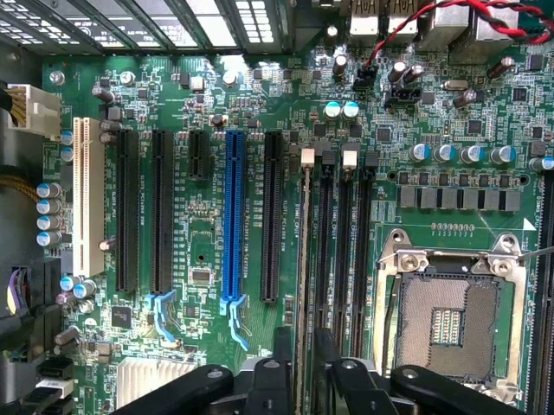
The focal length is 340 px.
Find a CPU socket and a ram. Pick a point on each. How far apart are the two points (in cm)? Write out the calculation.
CPU socket: at (450, 319), depth ≈ 18.0 cm
Ram: at (305, 241), depth ≈ 18.2 cm
Gap across the image ≈ 8.8 cm
Depth gap = 18.2 - 18.0 = 0.2 cm
Straight-line distance = sqrt(gap across the image^2 + depth gap^2) = sqrt(8.8^2 + 0.2^2) = 8.8 cm
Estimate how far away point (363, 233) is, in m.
0.182
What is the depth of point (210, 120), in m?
0.187
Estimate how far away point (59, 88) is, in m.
0.193
